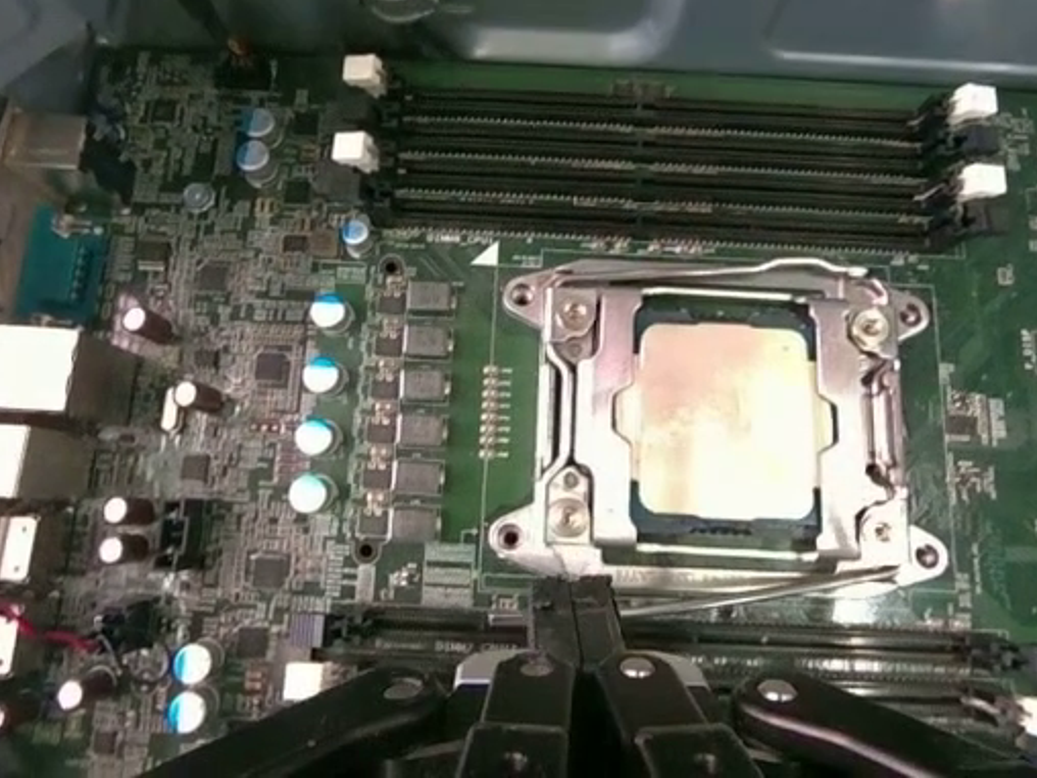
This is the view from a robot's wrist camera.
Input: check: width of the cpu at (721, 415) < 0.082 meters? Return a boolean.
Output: true
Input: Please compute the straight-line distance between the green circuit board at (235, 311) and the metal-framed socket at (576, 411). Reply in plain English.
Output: Roughly 0.085 meters.
